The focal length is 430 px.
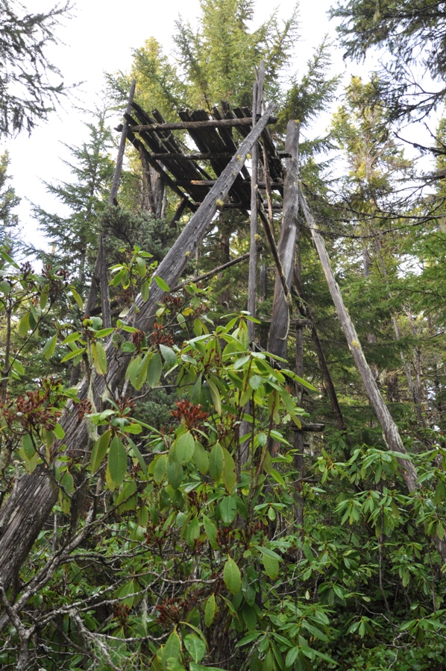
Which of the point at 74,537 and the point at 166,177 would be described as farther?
the point at 166,177

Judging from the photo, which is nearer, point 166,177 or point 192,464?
point 192,464

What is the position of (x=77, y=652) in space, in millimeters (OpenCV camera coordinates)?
(-859, 1870, 2545)

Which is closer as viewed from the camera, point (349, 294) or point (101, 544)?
point (101, 544)

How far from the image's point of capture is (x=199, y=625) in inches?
80.4

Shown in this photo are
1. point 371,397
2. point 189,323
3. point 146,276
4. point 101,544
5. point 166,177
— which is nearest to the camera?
point 146,276

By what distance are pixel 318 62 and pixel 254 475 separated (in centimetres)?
1115

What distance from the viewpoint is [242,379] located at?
6.32 feet

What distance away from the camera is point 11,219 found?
2192cm

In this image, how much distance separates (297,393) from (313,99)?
27.5 feet

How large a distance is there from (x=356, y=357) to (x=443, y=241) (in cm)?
247

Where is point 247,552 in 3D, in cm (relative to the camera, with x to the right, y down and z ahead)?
(11, 96, 191)

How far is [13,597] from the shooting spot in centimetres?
249

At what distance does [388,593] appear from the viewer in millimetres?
5262

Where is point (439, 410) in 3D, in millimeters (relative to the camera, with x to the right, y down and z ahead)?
(6548, 2265, 13055)

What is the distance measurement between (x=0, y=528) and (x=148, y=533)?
114 cm

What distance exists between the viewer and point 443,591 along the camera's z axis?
184 inches

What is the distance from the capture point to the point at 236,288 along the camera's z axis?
1224 cm

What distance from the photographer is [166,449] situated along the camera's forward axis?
2094mm

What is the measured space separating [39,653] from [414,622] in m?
2.53

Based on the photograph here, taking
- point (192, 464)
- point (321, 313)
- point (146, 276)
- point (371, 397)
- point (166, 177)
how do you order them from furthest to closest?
point (321, 313)
point (166, 177)
point (371, 397)
point (146, 276)
point (192, 464)

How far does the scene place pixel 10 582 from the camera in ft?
8.39

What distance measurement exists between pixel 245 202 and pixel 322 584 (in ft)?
19.7
